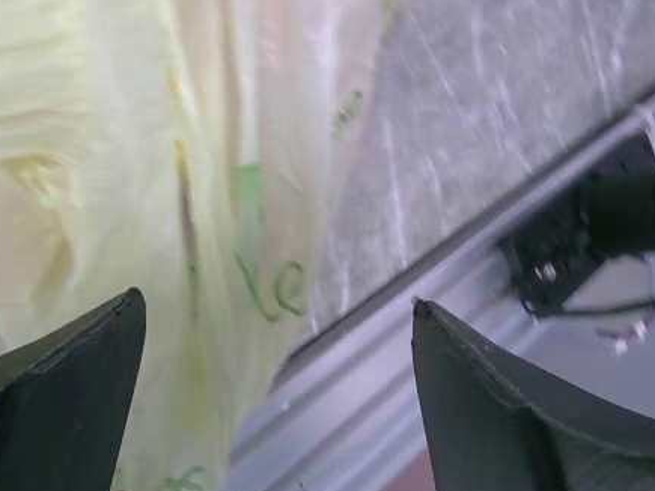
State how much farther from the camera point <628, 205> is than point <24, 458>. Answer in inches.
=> 12.8 inches.
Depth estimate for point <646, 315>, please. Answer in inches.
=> 19.5 inches.
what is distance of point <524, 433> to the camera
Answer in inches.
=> 3.1 inches.
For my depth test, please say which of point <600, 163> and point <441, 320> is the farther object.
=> Point <600, 163>.
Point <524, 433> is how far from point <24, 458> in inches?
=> 2.8 inches.
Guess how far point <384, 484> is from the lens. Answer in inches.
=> 13.6 inches.
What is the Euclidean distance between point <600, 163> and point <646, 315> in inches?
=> 5.2 inches.
